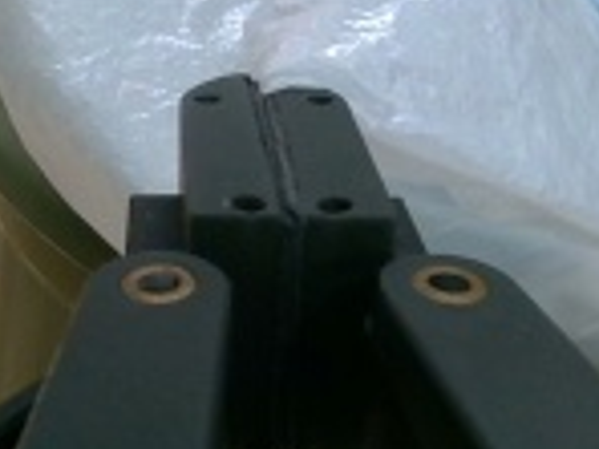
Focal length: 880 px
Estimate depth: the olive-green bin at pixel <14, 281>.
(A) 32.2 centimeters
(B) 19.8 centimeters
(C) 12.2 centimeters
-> B
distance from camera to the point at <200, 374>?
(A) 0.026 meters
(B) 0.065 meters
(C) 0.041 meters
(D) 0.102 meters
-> B
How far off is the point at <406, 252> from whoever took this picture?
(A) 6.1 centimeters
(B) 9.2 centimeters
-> B
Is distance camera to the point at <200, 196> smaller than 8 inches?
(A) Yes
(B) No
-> A
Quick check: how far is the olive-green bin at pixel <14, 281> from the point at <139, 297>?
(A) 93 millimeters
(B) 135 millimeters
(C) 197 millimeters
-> B
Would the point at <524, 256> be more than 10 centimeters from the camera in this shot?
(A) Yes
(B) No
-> A
